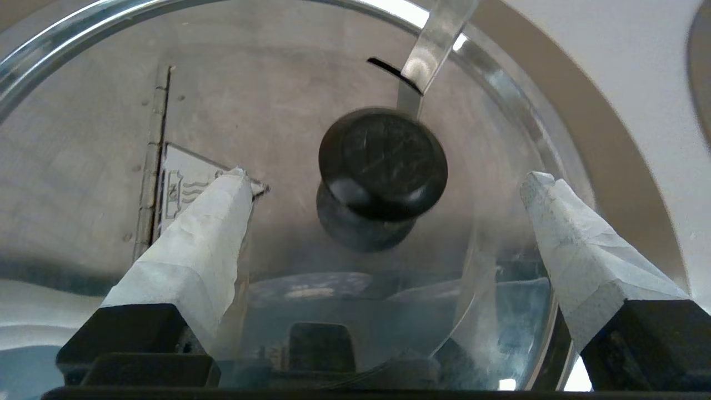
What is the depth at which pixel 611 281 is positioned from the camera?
61mm

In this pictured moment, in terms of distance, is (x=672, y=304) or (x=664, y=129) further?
(x=664, y=129)

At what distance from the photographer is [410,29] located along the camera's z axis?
179mm

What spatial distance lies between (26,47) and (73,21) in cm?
2.0

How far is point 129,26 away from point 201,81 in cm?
4.1

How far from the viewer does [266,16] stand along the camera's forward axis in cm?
17.1

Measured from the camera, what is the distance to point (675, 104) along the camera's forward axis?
0.581 feet

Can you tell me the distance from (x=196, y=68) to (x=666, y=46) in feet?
0.787

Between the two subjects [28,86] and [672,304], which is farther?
[28,86]

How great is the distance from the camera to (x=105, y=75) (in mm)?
150

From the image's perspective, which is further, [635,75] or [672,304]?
[635,75]

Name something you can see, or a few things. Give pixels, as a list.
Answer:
- lid (278, 110)
- knob (384, 164)

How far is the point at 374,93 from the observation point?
16.7 cm

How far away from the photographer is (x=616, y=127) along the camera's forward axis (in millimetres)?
168

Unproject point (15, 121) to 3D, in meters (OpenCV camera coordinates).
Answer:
(-0.128, -0.031, 0.134)

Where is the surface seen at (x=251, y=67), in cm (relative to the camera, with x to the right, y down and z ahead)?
(-4.8, -6.3, 16.4)

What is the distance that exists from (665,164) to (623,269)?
14.1 centimetres

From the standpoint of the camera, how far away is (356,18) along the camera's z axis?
0.179 m
